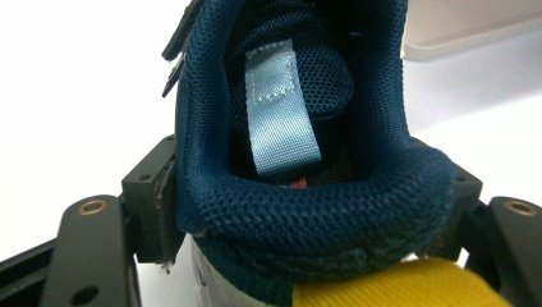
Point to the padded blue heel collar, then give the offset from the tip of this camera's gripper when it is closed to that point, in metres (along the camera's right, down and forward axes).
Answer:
(307, 224), offset (0.003, 0.019, -0.051)

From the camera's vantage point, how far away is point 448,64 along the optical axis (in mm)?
193

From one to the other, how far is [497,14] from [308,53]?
0.718ft

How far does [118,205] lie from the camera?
0.073 metres

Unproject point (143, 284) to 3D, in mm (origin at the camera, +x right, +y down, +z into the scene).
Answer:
(-62, 64, 134)

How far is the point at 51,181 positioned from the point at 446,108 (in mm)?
243

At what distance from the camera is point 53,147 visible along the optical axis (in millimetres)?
163

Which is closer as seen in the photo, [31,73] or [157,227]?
[157,227]

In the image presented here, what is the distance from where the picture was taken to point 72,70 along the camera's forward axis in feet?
0.610

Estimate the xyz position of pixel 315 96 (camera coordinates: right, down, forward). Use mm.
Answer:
(12, -16, 77)

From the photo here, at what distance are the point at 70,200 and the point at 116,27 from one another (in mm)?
128

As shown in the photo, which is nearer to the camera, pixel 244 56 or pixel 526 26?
pixel 244 56

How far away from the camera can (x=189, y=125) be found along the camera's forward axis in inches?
2.79

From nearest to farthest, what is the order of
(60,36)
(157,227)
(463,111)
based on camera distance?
(157,227), (463,111), (60,36)

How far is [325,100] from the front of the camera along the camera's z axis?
0.254 ft

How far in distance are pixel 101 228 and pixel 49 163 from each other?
13.1 cm

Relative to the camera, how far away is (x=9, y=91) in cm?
17.9

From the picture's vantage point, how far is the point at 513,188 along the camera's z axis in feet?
0.519
